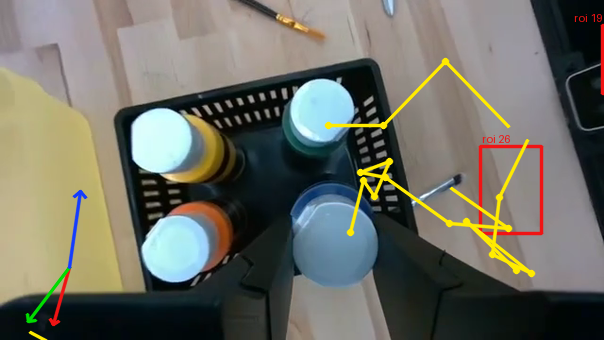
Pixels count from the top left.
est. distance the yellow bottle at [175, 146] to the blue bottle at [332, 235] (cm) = 7
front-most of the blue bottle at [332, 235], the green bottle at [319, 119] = blue bottle
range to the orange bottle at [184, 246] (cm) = 12
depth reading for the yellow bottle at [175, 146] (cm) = 12
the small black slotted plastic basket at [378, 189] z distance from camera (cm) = 20
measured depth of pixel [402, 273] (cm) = 8
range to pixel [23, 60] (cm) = 22
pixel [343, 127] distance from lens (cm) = 13
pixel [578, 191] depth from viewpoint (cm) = 23
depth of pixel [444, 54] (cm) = 24
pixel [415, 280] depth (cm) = 7
